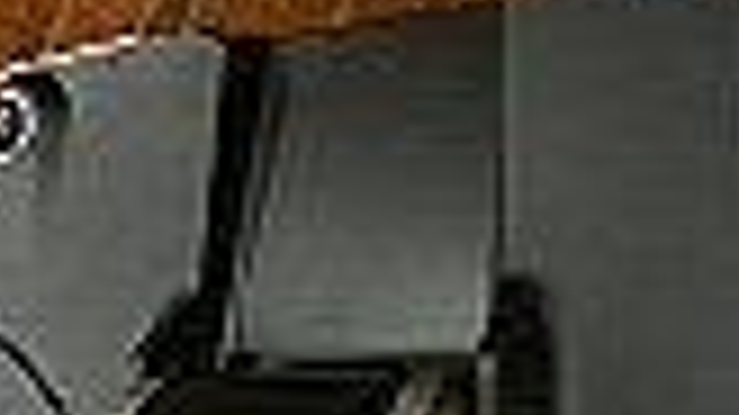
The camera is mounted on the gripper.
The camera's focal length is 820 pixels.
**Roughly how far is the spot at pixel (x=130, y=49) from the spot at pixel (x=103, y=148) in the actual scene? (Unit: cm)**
7.1 cm

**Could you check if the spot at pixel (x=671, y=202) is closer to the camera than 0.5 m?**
yes

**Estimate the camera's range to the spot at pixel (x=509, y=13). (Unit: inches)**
18.5 in

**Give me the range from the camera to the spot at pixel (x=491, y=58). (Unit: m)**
0.519 m

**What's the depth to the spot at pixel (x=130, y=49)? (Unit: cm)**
58.3 cm

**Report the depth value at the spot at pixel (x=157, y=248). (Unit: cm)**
52.7 cm

